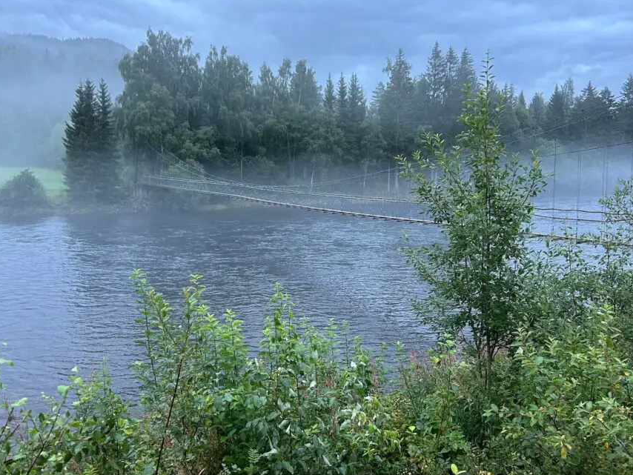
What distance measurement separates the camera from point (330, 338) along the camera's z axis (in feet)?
14.0

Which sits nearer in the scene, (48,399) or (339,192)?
(48,399)

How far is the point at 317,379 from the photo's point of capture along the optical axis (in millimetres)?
2851

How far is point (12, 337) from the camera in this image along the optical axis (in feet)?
40.8

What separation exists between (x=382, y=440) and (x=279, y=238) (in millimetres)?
23598

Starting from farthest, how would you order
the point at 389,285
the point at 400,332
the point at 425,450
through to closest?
the point at 389,285, the point at 400,332, the point at 425,450

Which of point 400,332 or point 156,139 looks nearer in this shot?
point 400,332

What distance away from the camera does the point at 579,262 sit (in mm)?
6174

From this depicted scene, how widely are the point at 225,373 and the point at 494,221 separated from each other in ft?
7.67

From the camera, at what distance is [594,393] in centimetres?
238

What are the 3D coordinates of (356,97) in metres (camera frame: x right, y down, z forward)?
(4.20, -14.62, 53.20)

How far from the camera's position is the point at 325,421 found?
2371 millimetres

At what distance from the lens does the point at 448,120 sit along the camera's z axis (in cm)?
4995

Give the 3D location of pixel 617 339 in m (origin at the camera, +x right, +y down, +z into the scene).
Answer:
(2.47, 0.83, 4.30)

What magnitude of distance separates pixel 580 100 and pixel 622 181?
5818 centimetres

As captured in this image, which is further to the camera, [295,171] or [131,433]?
[295,171]

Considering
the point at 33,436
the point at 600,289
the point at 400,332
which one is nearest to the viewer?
the point at 33,436

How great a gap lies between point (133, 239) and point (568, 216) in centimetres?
2083

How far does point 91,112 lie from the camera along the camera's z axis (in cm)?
4644

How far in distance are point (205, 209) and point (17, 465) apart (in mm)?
39797

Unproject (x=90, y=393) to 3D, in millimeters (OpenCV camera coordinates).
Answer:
(-1438, 991, 3265)

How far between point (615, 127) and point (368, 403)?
39.2 metres

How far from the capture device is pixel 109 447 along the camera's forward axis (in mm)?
2084
